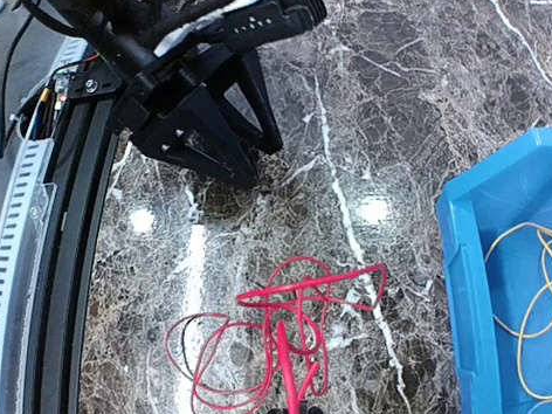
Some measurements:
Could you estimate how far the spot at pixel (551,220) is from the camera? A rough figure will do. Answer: 24 cm
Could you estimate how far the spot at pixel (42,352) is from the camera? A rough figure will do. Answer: 28 cm
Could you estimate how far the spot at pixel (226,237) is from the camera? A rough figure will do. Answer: 29 cm
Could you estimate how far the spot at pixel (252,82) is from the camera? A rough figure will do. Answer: 27 cm
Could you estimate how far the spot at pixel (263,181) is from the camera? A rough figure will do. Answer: 31 cm
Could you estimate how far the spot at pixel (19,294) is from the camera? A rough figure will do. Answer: 30 cm
